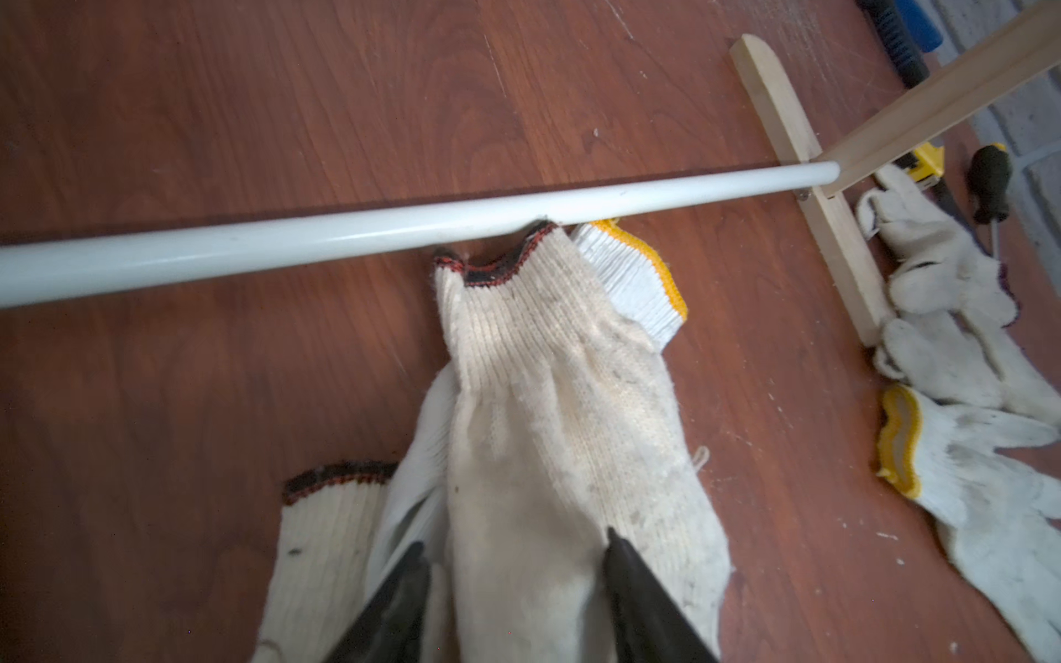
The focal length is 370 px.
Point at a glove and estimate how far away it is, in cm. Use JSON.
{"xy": [569, 457], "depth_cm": 10.2}
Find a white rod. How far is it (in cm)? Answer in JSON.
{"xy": [189, 252], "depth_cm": 10.7}
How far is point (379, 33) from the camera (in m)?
0.170
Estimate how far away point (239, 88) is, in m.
0.142
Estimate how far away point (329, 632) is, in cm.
9.6
